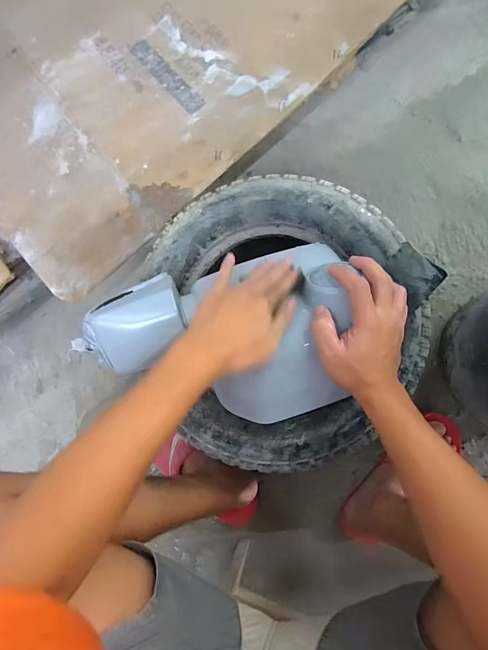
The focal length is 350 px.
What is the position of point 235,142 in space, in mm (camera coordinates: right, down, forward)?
(-14, -290, 548)

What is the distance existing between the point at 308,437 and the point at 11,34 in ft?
2.701

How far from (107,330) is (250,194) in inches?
10.89

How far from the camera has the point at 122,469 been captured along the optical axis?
0.273 metres

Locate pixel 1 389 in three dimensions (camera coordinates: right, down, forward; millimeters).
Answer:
(-563, 150, 802)

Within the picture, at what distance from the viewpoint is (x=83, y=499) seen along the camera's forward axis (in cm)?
25.2

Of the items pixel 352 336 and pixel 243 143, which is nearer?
pixel 352 336

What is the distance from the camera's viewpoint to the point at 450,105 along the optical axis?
679 mm

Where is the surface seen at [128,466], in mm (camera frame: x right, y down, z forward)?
(-93, 114, 276)

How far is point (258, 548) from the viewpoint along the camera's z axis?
67.4 cm

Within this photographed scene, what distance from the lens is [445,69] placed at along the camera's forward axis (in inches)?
26.78

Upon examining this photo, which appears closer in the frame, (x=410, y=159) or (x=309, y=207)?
(x=309, y=207)

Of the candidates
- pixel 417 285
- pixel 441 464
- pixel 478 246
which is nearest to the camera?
pixel 441 464

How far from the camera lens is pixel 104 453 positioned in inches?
10.63

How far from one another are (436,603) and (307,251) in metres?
0.397

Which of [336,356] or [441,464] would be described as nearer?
[441,464]

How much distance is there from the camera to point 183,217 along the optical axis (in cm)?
52.2

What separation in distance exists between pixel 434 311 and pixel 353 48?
463mm

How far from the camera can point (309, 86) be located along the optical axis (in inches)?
21.31

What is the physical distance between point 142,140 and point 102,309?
1.000ft

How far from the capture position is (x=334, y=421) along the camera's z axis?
1.500 ft

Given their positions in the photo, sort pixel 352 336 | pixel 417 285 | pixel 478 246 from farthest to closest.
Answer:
pixel 478 246 → pixel 417 285 → pixel 352 336

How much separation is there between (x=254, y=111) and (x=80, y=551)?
60.2 cm
